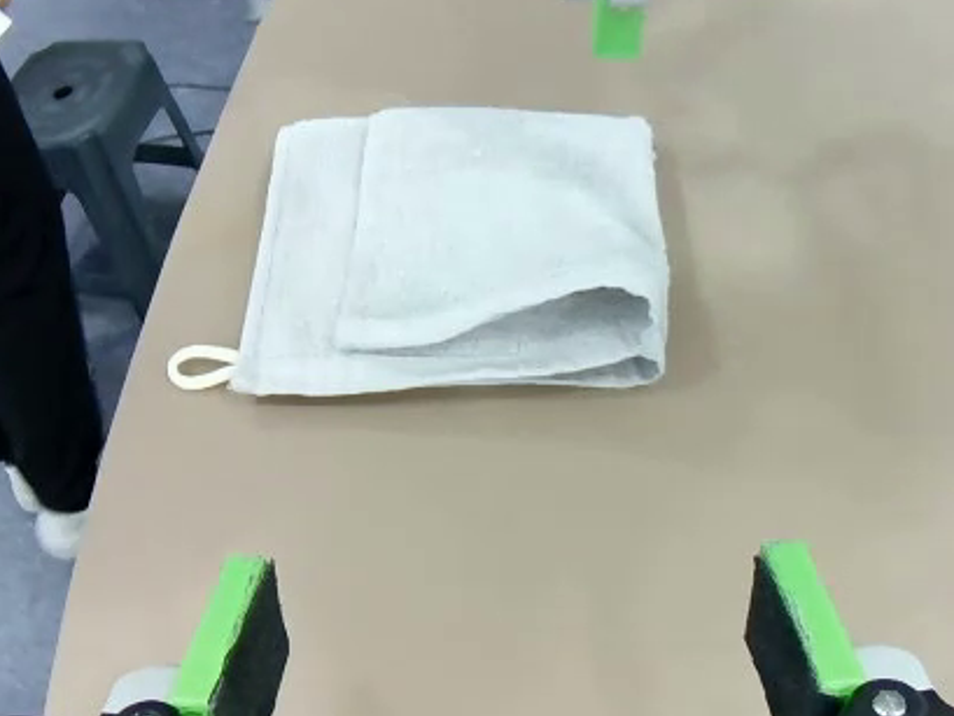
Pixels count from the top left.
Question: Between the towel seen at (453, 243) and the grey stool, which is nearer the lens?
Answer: The towel

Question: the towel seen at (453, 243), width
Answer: 207 millimeters

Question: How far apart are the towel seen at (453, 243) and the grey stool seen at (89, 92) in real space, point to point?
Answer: 1042 millimeters

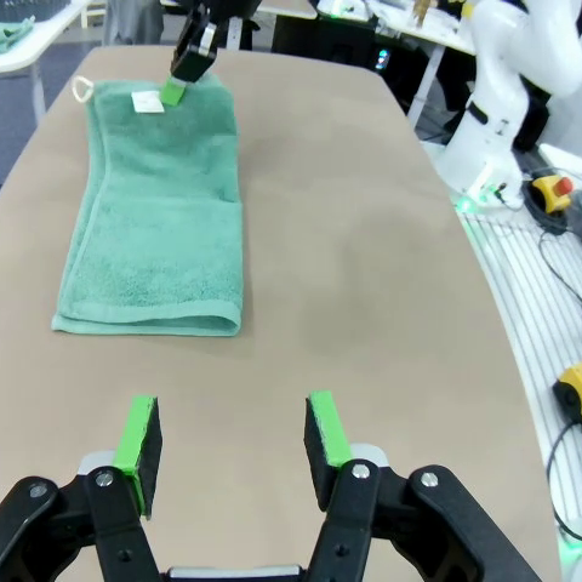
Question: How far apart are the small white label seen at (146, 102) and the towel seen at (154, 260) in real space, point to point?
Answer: 174 millimeters

